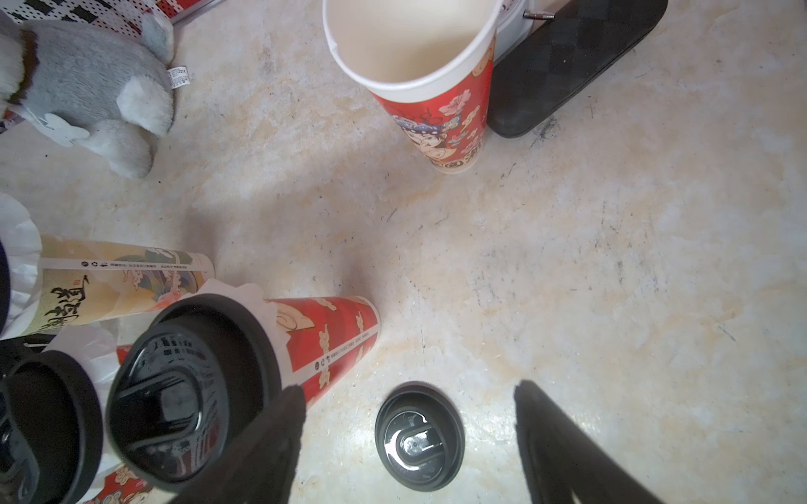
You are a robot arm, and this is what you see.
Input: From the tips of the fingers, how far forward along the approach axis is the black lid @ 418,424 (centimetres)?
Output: 10.7 centimetres
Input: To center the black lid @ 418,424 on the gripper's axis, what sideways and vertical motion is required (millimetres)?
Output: 10 millimetres to the right, then 171 millimetres down
